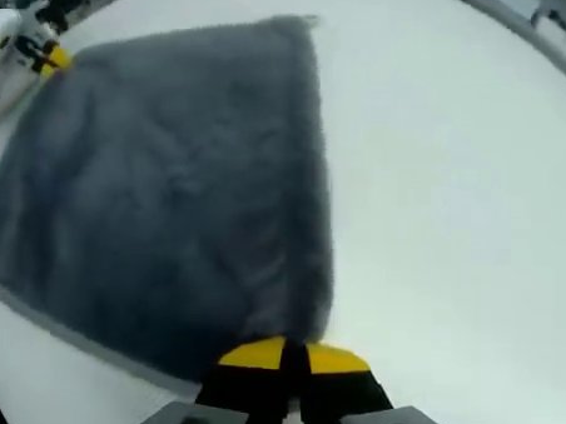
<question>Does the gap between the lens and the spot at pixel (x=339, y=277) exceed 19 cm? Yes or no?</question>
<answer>no</answer>
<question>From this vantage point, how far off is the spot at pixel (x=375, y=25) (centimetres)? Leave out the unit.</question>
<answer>26.9</answer>
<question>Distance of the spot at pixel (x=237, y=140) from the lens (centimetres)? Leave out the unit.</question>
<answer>16.4</answer>
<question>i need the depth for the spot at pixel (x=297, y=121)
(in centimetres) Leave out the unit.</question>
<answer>17.1</answer>
